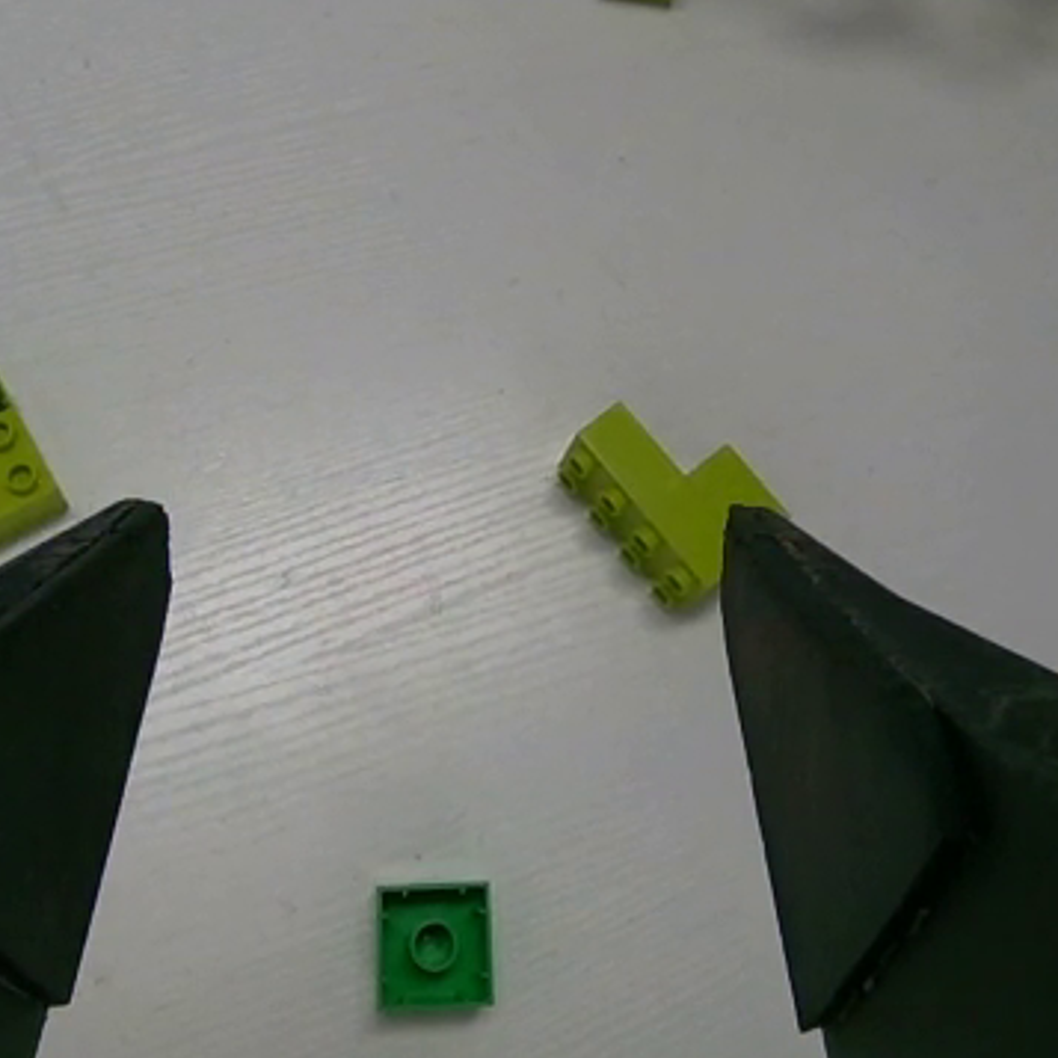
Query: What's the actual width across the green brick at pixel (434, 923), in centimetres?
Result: 3 centimetres
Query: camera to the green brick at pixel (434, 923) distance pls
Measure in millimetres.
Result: 323 millimetres
